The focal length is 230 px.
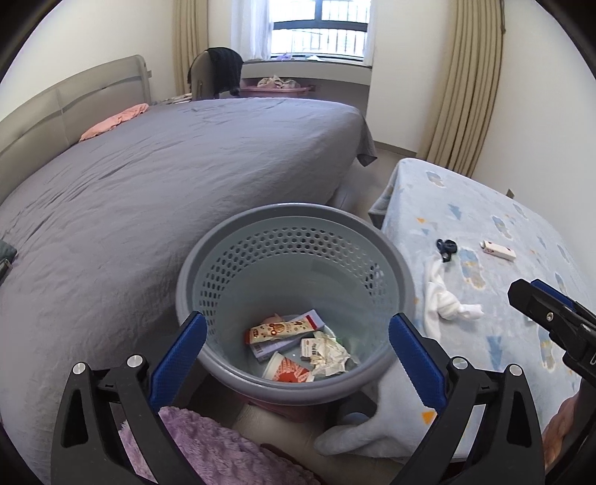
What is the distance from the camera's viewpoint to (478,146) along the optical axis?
4.276ft

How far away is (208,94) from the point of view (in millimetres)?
1524

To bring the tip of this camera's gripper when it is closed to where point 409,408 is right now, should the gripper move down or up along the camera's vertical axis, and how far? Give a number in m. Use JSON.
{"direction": "down", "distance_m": 0.109}

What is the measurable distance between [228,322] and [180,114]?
1.12 m

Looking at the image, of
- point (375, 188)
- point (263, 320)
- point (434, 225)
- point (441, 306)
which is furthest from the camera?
point (375, 188)

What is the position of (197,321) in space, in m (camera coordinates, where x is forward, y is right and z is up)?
(0.099, -0.049, -0.034)

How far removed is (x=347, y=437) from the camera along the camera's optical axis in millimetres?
196

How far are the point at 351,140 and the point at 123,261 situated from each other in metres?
0.95

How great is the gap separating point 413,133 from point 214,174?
1.92m

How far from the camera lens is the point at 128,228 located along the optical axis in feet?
0.90

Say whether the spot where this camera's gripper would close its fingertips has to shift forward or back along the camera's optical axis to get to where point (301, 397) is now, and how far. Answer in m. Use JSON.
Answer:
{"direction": "forward", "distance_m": 0.021}

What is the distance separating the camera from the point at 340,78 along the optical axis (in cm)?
170.9

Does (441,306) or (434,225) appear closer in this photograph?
(441,306)

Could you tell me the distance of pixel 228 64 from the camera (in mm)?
1352

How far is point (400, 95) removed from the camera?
1.46 m

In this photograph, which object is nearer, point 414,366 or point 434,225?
point 414,366

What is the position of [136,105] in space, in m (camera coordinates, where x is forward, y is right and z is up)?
(1.403, -1.516, 1.351)

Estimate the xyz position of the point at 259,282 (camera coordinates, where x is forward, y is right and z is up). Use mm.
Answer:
(394, -68, -56)

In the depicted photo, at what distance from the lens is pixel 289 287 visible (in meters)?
0.43

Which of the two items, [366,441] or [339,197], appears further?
[339,197]

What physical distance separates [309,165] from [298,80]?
2285mm

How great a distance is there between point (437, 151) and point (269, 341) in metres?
1.94

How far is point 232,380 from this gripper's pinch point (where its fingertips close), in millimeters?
93

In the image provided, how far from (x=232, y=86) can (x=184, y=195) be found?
177.3cm

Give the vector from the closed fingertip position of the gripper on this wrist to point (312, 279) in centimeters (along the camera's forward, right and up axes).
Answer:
(28.6, 2.6, -1.9)

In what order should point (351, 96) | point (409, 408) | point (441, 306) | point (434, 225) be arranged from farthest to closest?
1. point (351, 96)
2. point (434, 225)
3. point (441, 306)
4. point (409, 408)

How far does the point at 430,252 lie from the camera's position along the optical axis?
29.9cm
